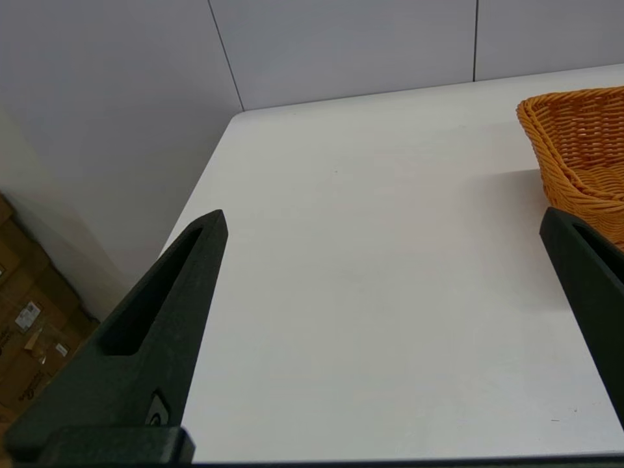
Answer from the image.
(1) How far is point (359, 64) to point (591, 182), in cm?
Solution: Close to 42.0 cm.
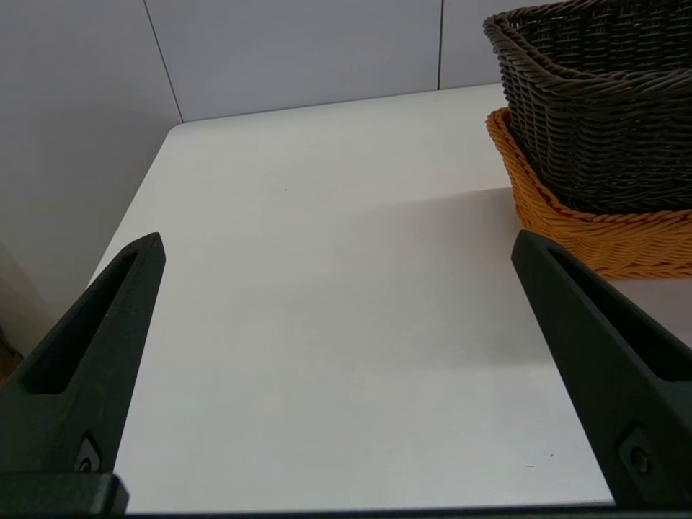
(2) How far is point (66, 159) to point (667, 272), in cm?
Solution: Close to 83.5 cm.
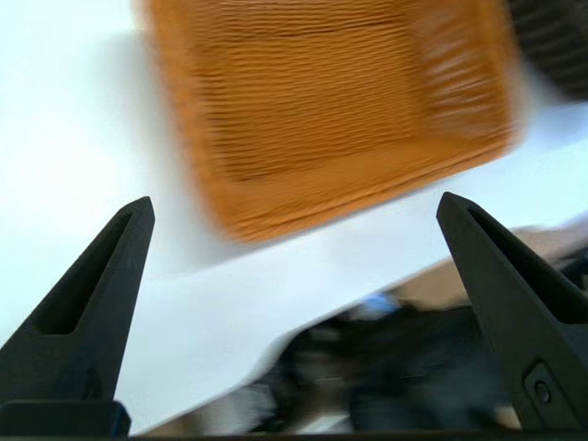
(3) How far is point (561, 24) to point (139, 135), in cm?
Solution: Close to 44.9 cm.
